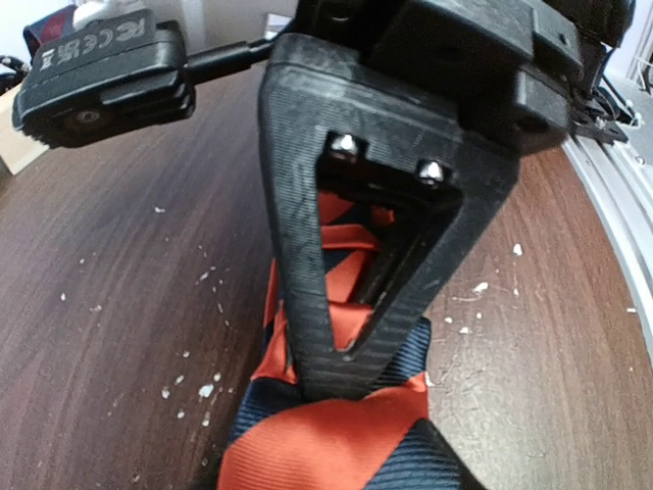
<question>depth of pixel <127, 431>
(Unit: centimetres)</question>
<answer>9.4 centimetres</answer>
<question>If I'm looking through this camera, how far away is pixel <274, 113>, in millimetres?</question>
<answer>64 millimetres</answer>
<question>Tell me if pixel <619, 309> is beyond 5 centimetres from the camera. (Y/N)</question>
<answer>Y</answer>
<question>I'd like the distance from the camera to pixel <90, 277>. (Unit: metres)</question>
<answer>0.135 metres</answer>
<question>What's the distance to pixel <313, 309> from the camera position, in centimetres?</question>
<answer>7.9 centimetres</answer>
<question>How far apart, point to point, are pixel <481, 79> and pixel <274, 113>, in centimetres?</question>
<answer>4.3 centimetres</answer>
